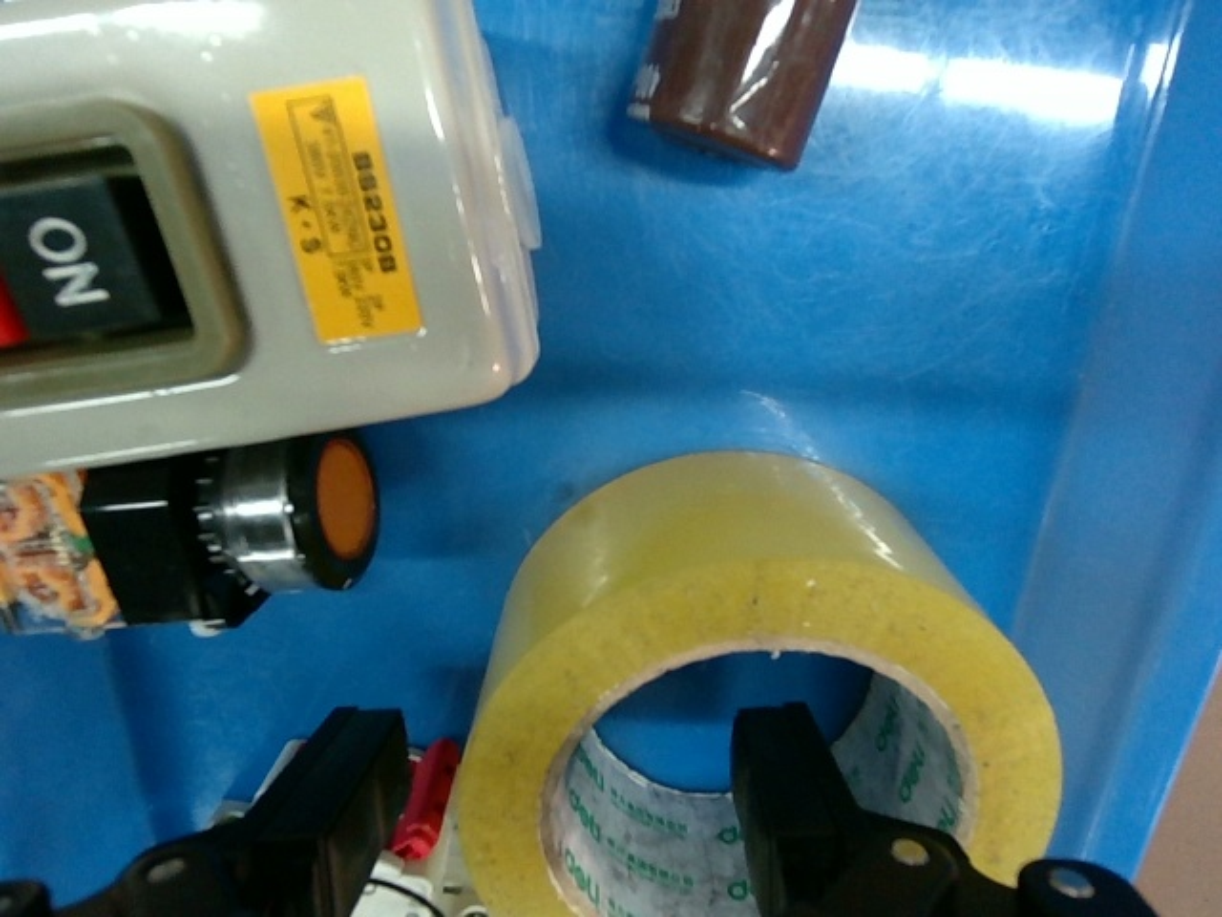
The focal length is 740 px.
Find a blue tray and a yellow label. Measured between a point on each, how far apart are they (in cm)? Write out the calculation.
Blue tray: pixel (965, 314), depth ≈ 14.7 cm
Yellow label: pixel (319, 128), depth ≈ 8.9 cm
Difference in the image plane ≈ 10.6 cm
Depth difference = 14.7 - 8.9 = 5.8 cm
Straight-line distance = √(difference in the image plane² + depth difference²) = √(10.6² + 5.8²) = 12.1 cm
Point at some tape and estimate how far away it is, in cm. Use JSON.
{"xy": [707, 554], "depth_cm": 11.8}
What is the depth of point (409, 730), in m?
0.185
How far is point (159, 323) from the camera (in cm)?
9.7
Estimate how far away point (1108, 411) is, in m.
0.149
